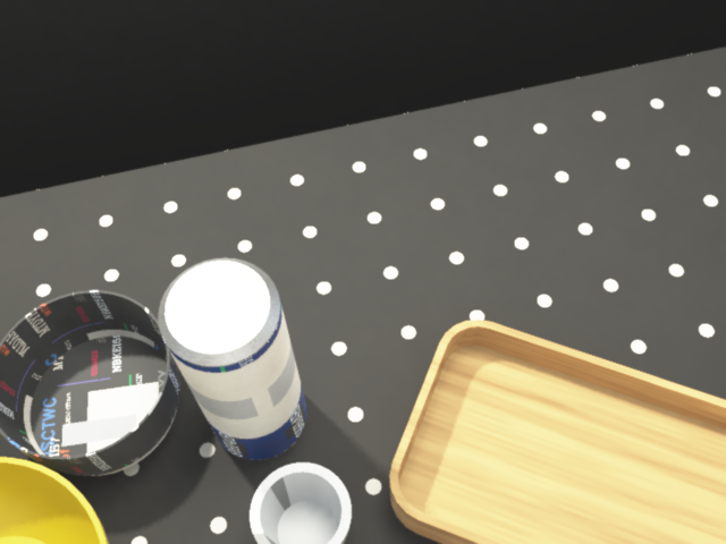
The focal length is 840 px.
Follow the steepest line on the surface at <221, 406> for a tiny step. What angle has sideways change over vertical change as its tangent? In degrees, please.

0 deg

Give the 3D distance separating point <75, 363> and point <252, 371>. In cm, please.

17.8 centimetres

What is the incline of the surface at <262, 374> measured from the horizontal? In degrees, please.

90 deg

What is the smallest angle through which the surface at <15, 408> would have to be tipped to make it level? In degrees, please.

81 deg

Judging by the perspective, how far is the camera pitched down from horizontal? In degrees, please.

60 deg

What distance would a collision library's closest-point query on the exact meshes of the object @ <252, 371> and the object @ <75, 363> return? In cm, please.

1.6 centimetres

